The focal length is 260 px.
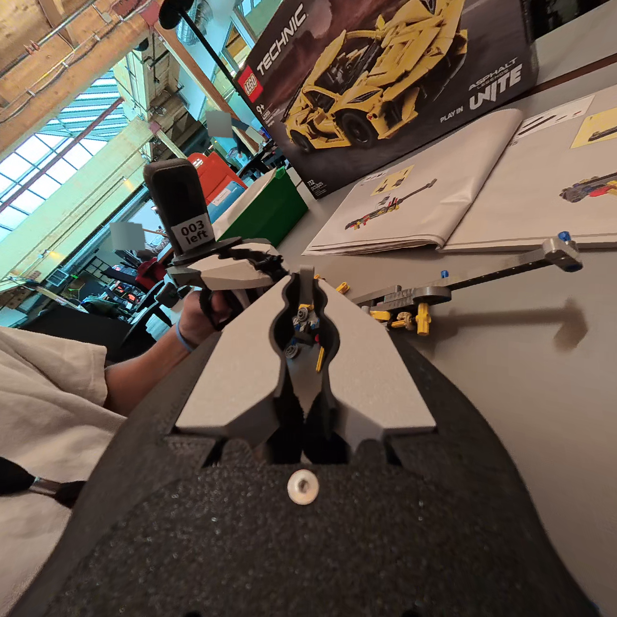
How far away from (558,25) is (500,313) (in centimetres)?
222.2

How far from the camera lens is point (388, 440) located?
62 millimetres

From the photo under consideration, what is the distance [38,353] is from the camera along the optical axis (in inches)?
12.02

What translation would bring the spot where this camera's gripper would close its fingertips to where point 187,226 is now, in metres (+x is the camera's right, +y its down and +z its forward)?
(-0.122, -0.068, 0.111)

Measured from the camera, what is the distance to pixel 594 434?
116 millimetres

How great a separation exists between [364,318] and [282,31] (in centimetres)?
49.8

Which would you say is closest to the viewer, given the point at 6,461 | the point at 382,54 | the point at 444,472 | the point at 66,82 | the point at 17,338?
the point at 444,472

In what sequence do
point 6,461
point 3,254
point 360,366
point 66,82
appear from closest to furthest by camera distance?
point 360,366 < point 6,461 < point 66,82 < point 3,254

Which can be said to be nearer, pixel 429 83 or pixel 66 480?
pixel 66 480

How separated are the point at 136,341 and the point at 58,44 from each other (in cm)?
493.5

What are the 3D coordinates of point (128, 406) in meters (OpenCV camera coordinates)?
(-0.241, 0.131, 0.347)

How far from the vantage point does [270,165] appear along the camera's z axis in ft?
11.355

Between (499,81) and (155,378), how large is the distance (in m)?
0.579

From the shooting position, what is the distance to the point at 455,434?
2.45 inches

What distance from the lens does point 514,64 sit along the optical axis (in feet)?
0.998

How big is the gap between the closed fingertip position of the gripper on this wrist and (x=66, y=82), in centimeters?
573.0

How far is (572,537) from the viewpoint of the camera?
10.3 cm

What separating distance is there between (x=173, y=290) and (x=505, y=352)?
0.960 m

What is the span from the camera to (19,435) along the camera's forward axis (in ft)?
0.683

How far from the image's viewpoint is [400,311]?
21.1 centimetres

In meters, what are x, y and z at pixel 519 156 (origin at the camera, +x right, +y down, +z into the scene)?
(0.204, -0.148, 0.251)

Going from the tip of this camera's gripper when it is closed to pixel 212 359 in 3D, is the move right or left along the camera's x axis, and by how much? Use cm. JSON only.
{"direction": "left", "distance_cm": 3.0}

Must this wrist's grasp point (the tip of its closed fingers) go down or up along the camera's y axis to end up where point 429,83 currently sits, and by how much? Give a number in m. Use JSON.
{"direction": "up", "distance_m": 0.290}

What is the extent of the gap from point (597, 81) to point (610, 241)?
0.228m

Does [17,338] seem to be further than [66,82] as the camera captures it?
No

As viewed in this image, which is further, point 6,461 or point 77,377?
point 77,377

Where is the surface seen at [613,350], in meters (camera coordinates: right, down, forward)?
(0.152, 0.021, 0.128)
